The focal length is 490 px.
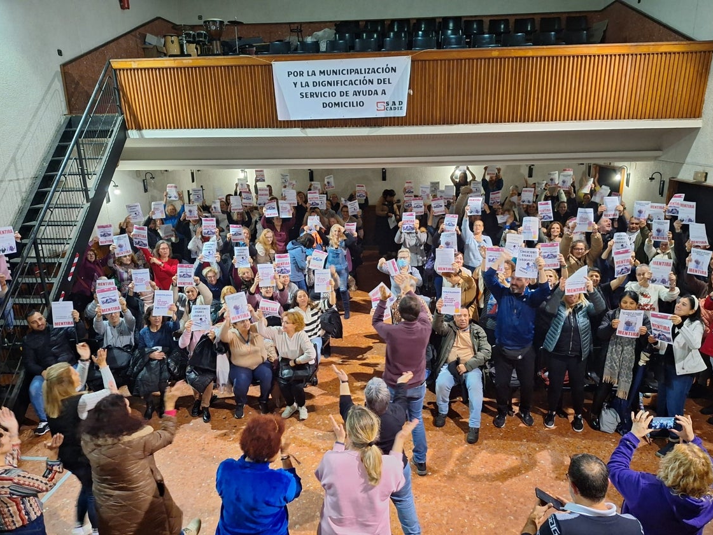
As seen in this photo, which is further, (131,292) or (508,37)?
(508,37)

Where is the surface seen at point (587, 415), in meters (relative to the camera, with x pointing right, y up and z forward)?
(2.51, -1.60, 5.31)

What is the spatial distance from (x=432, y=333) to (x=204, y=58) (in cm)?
608

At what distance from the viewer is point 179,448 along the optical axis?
500 centimetres

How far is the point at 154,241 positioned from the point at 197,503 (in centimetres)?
503

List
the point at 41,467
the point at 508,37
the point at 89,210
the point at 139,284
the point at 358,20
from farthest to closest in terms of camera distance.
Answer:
the point at 358,20
the point at 508,37
the point at 89,210
the point at 139,284
the point at 41,467

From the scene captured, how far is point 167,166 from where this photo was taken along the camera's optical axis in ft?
30.8

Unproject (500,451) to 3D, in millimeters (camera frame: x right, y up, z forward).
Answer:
(1414, -1806, 4809)

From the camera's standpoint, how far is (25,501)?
9.64 ft

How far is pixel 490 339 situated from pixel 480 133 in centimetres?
434

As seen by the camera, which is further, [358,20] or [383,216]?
[358,20]

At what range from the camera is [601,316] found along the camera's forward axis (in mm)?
5202

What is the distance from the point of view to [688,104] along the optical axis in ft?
25.3

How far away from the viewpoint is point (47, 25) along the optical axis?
810cm

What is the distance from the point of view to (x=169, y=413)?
327 centimetres

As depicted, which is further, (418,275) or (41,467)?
(418,275)

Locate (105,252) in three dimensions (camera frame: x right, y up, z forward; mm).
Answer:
(-3999, 239, 7888)

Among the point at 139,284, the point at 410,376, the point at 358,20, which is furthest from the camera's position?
the point at 358,20

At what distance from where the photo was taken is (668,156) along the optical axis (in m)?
8.51

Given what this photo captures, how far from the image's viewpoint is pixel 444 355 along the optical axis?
16.6 ft

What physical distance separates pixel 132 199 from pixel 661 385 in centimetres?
1046

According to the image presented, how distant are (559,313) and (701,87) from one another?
5.49 meters

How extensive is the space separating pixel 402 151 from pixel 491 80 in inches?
75.4
